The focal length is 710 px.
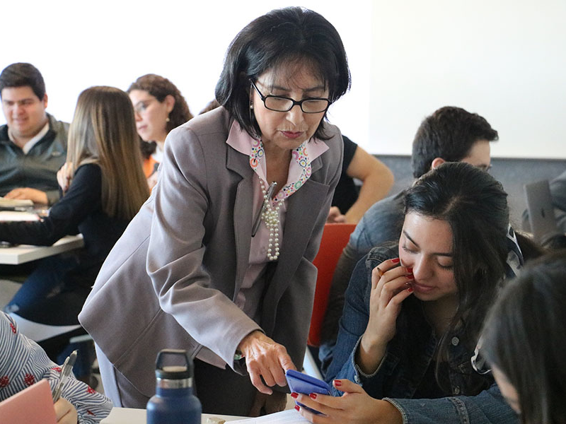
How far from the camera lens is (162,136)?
3776 millimetres

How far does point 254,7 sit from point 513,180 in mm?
2145

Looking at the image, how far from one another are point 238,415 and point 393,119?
11.4 feet

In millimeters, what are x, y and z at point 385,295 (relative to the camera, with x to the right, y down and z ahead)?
(211, 171, 1454)

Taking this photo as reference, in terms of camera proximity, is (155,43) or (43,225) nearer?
(43,225)

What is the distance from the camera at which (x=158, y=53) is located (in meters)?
5.01

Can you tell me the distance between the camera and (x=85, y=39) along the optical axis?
5012mm

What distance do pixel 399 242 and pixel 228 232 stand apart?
40 cm

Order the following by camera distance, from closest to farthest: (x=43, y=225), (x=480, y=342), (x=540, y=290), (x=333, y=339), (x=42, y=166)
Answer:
(x=540, y=290) < (x=480, y=342) < (x=333, y=339) < (x=43, y=225) < (x=42, y=166)

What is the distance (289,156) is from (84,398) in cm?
67

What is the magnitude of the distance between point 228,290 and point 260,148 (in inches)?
12.5

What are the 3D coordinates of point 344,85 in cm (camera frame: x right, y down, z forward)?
(13, -27, 149)

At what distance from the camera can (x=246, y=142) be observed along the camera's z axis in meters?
1.48

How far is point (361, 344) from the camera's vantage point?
1.48 metres

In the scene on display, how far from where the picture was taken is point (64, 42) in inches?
198

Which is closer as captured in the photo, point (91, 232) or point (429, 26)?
point (91, 232)

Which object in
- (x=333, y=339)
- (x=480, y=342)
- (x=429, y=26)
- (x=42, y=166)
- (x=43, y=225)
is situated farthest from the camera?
(x=429, y=26)

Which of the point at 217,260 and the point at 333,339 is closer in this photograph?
the point at 217,260

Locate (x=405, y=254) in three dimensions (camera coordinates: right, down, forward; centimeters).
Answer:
(26, 9, 150)

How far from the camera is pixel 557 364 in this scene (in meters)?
0.80

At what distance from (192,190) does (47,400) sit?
1.63ft

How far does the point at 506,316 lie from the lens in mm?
840

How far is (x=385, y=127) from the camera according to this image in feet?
16.1
